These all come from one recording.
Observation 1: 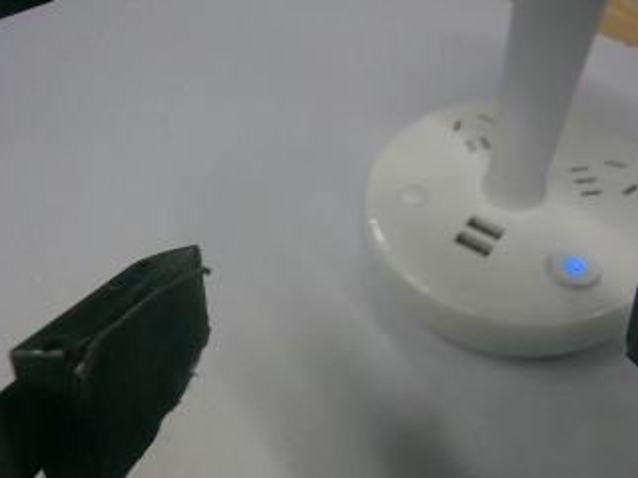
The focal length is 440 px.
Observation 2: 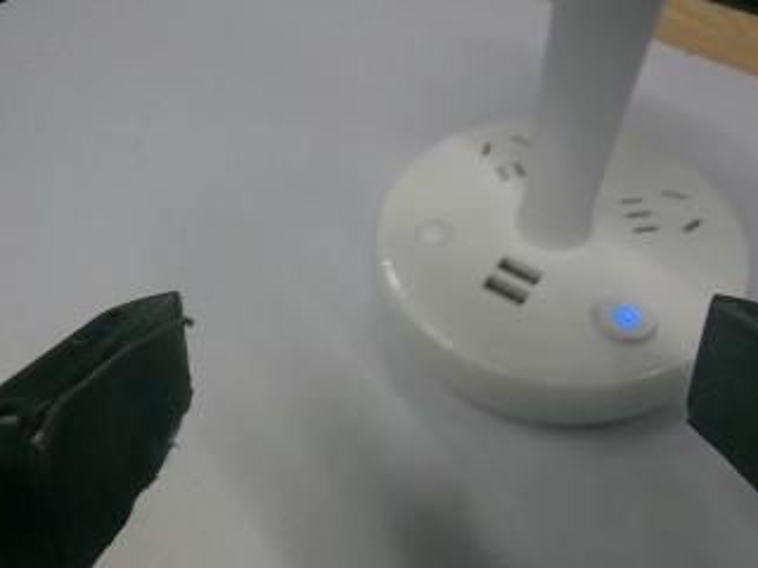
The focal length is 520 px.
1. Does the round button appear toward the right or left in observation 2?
right
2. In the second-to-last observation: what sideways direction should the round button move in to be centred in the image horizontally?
left
